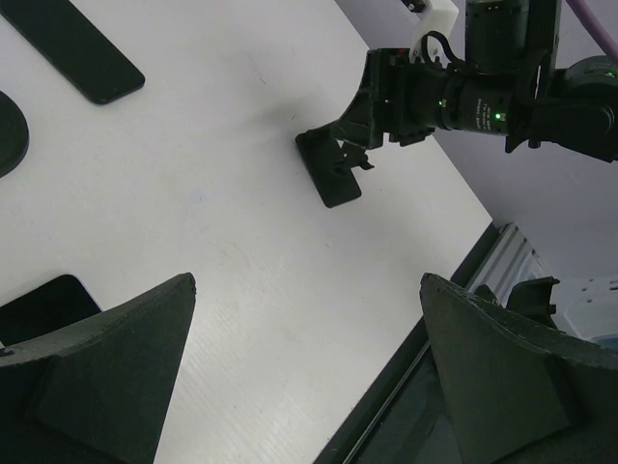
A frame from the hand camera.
(1) Give me the range from the camera to point (538, 439).
[A] 7.3 cm
[B] 12.3 cm
Solution: [A] 7.3 cm
(2) Point (480, 356) and point (469, 268): distance?
[A] 123.8 cm
[B] 60.9 cm
[C] 29.9 cm
[D] 14.7 cm
Solution: [B] 60.9 cm
(3) Give me the depth of point (291, 444).
[A] 56.8 cm
[B] 39.2 cm
Solution: [B] 39.2 cm
(4) please estimate depth for point (131, 246)
[A] 22.8 cm
[B] 62.5 cm
[C] 103.6 cm
[D] 37.7 cm
Solution: [D] 37.7 cm
(5) How far off is point (131, 246) from point (538, 439)?
[A] 37.9 cm
[B] 25.6 cm
Solution: [A] 37.9 cm
